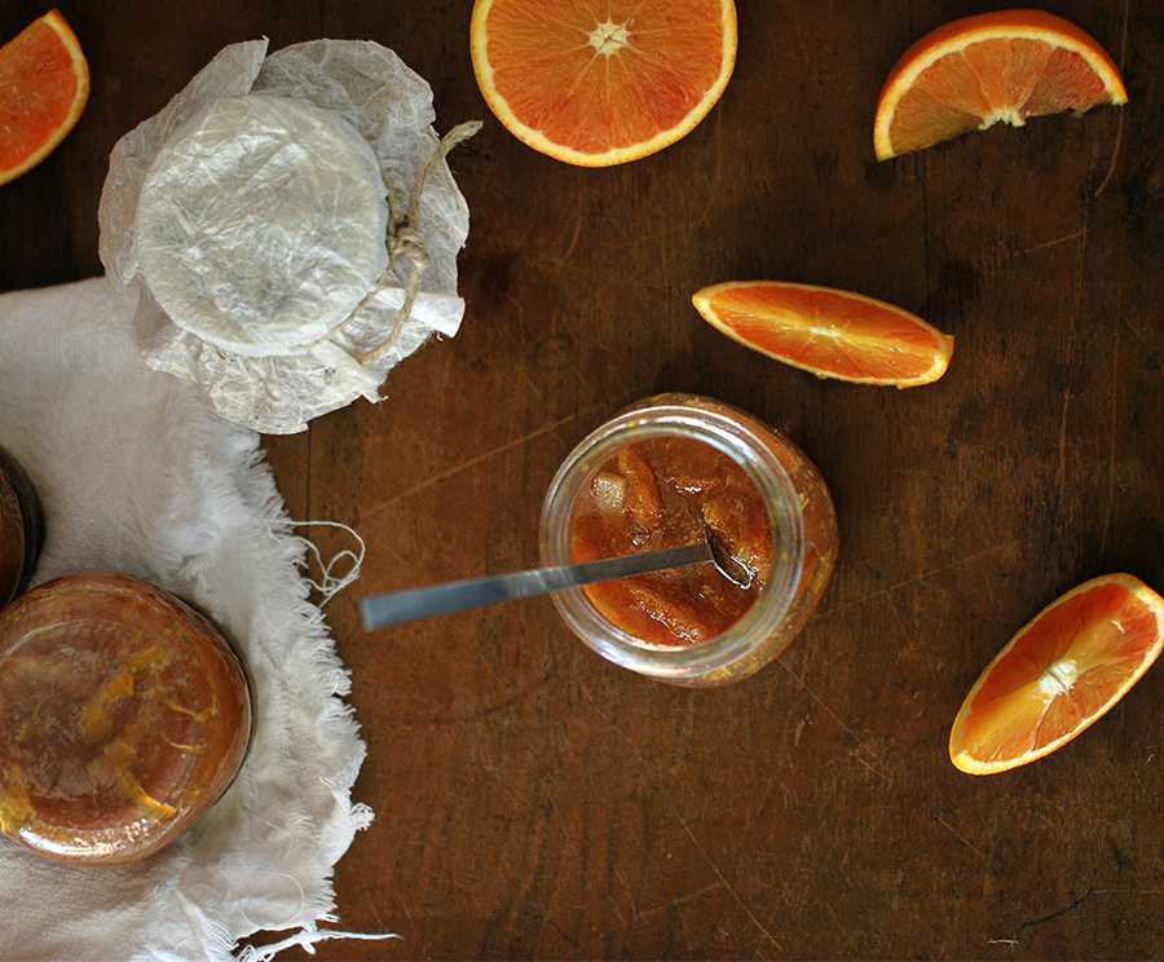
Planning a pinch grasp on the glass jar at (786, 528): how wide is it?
8.4cm
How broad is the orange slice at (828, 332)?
2.8cm
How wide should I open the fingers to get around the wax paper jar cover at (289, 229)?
11.0cm
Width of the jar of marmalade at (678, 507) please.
8.5cm
